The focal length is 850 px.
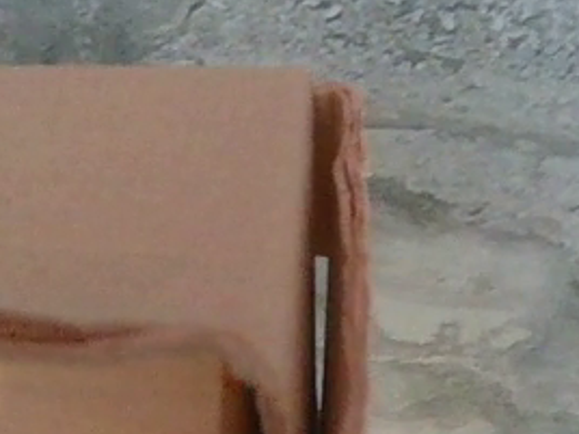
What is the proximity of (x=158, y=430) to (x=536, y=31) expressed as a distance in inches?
2.39

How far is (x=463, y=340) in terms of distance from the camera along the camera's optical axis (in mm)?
104

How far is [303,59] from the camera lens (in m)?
0.096

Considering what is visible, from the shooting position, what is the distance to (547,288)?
0.334 feet

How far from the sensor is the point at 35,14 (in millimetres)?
97

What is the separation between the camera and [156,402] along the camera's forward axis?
0.298 feet

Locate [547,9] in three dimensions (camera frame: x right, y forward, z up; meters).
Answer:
(0.028, 0.093, 0.022)

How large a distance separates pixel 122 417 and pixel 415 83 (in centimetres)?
5.0

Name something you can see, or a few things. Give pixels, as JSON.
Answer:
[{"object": "doubled-over wall", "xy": [322, 407]}]

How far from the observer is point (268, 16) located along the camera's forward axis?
0.312 feet

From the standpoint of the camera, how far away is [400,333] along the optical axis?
0.343ft

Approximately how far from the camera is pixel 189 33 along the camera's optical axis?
0.315 ft

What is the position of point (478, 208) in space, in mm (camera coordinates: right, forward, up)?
(22, 99, 1)

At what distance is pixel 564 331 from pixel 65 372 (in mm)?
60
